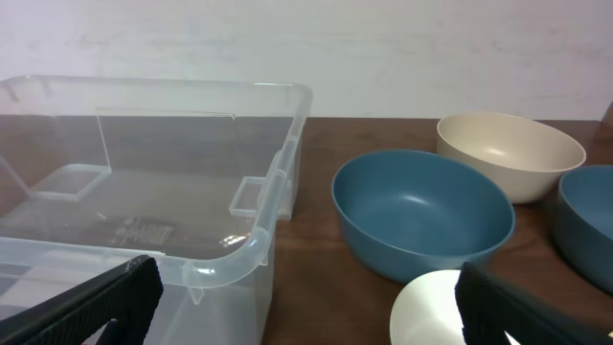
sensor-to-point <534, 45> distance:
52.6 cm
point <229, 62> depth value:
55.3 cm
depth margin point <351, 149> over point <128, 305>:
41.9 cm
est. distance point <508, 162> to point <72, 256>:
52.7 cm
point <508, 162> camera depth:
46.3 cm
